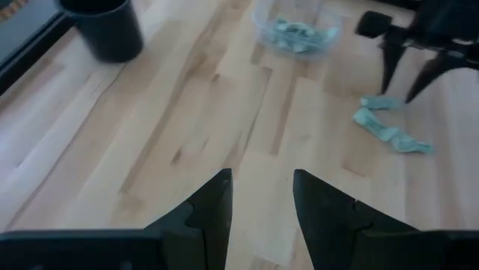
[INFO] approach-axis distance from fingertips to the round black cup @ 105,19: 26.2 cm
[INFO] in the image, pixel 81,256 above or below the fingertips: Below
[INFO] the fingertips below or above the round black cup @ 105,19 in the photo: Below
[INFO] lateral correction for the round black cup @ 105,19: Left
